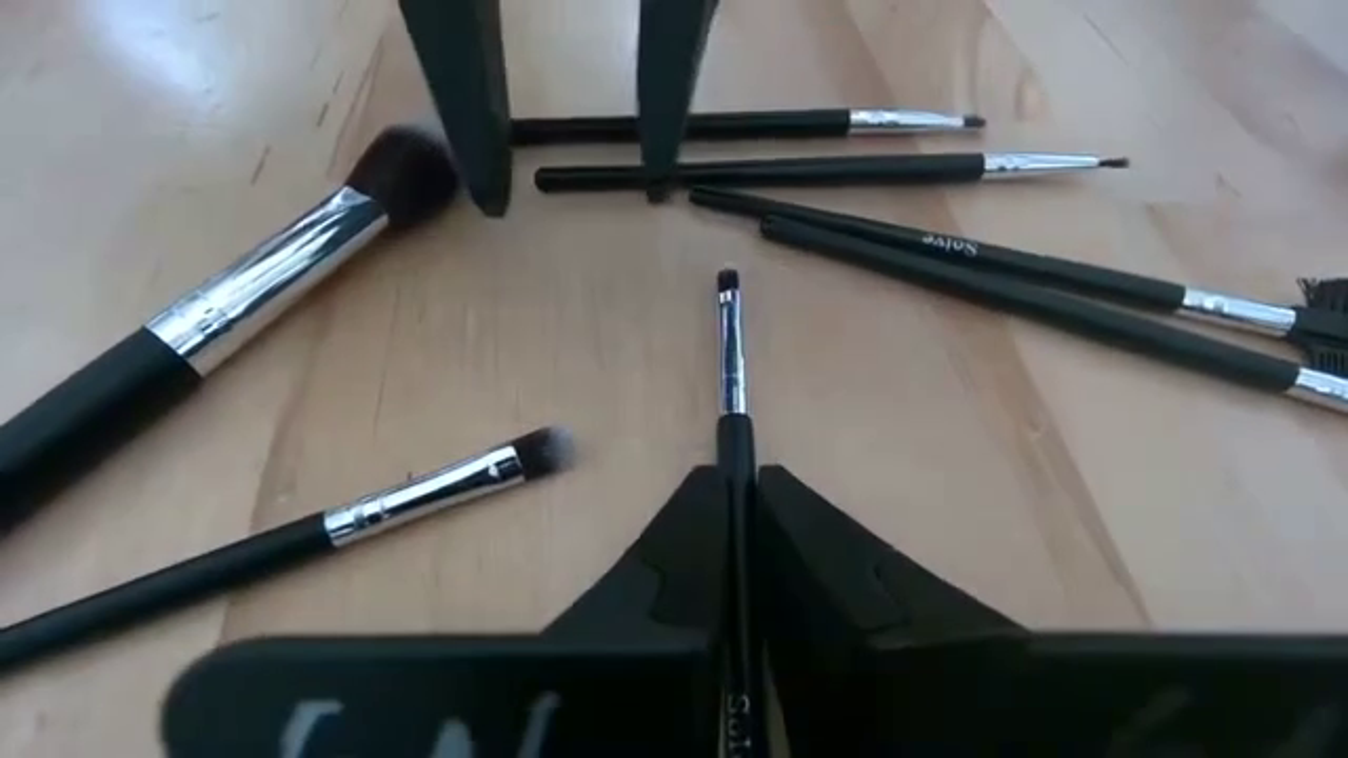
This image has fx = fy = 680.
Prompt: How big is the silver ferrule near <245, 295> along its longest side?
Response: 1.4 inches

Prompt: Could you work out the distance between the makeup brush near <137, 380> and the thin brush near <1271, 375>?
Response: 6.4 inches

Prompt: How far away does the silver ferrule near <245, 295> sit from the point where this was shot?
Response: 4.0 inches

